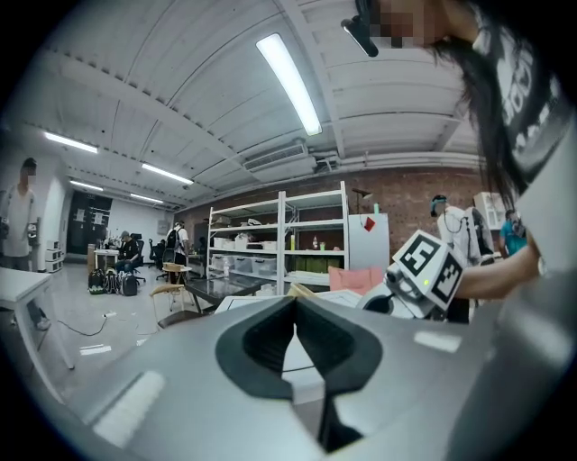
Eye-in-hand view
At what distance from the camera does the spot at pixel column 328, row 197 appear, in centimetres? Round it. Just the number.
208
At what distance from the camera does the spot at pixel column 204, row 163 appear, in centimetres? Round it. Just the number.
267
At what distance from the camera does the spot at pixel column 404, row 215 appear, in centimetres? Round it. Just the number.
198
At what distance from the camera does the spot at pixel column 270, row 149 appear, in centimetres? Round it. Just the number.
242
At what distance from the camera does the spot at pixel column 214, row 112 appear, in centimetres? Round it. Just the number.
145
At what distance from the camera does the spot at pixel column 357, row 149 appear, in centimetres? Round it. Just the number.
228
